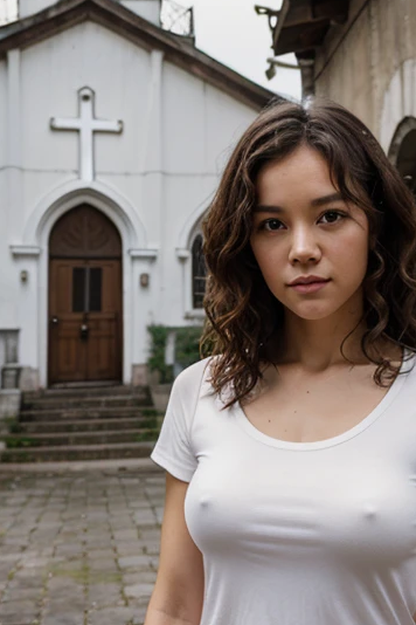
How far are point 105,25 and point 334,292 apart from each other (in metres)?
14.3

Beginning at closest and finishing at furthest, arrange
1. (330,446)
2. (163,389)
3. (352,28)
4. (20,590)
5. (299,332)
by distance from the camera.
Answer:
(330,446), (299,332), (20,590), (352,28), (163,389)

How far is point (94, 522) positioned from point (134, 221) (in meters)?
7.29

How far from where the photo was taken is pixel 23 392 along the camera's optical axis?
13.4 m

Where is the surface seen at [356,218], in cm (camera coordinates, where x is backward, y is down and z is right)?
(-145, -18, 28)

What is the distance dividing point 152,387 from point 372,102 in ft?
24.7

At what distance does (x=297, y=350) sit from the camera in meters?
1.60

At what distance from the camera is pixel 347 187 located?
1.43 m

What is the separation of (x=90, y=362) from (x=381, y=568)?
522 inches

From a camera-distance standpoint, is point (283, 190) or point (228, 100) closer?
point (283, 190)

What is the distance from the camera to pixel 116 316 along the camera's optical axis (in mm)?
14389

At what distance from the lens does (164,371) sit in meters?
13.7

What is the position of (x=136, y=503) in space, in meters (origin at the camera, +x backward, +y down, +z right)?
(-8.85, 2.16, -0.81)

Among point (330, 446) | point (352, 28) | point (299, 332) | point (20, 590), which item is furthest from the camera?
point (352, 28)

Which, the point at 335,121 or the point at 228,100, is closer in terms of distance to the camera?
the point at 335,121

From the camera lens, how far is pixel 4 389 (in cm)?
1297

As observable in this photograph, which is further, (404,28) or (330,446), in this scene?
(404,28)

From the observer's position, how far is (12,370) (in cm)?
1315

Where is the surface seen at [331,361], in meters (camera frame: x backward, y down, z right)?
(-1.54, 0.10, 0.25)

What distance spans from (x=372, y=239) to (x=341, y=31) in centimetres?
706

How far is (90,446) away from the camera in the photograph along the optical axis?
11800mm

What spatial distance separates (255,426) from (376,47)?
19.7 feet

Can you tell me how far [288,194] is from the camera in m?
1.45
